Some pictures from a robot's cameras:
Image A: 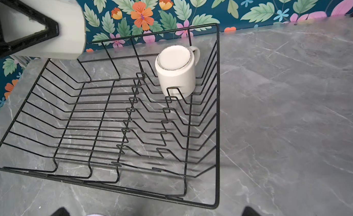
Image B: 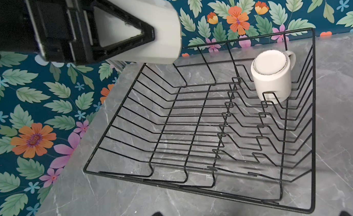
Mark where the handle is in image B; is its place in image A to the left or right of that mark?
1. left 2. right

1. left

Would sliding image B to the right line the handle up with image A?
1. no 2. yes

1. no

